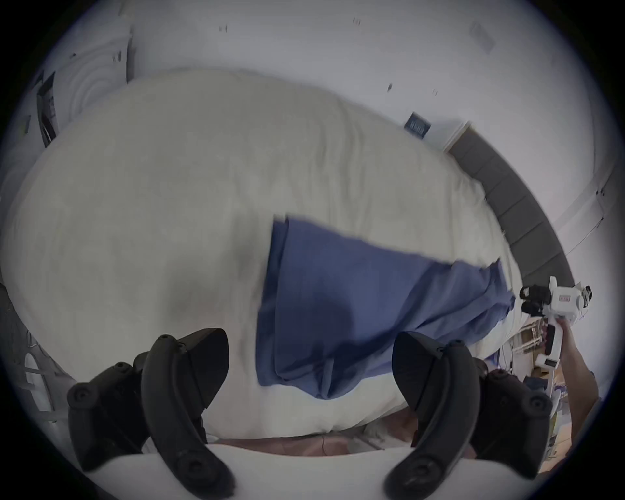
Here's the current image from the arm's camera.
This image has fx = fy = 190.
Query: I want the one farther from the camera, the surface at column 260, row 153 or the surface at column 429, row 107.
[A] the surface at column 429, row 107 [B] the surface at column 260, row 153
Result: [A]
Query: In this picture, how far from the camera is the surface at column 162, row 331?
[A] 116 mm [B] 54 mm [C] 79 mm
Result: [A]
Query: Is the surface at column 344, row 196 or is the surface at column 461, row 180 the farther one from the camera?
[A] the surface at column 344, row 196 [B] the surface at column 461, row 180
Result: [B]
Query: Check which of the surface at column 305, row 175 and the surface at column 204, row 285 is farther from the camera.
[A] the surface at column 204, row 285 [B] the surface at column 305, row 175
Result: [B]
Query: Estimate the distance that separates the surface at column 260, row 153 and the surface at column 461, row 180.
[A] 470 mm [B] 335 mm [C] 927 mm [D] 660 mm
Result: [C]
